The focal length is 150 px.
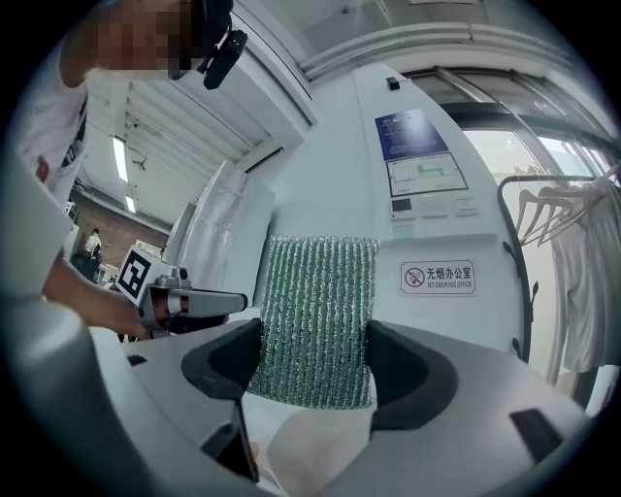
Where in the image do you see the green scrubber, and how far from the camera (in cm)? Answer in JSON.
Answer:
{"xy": [315, 312], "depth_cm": 8.5}

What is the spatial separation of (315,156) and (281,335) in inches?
43.71

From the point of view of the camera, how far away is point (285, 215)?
867mm

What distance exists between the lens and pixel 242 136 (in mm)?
1341

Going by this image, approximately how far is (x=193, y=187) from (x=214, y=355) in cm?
330.2

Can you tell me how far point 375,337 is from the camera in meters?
0.07

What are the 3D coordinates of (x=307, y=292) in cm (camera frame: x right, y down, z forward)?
(-0.3, 2.8, 9.1)

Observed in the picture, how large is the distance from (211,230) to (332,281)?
65.7 cm

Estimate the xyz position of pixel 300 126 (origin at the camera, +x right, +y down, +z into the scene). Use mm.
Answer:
(-105, -1082, 1082)

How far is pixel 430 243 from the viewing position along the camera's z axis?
0.41 meters

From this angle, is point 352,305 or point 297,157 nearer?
point 352,305

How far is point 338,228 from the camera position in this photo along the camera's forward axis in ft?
2.11

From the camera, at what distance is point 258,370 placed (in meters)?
0.07

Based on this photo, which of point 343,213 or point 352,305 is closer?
point 352,305

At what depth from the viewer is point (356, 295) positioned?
89 mm

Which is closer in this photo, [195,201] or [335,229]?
[335,229]

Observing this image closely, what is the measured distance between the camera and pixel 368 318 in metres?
0.08

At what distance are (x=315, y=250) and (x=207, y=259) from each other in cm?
62.5
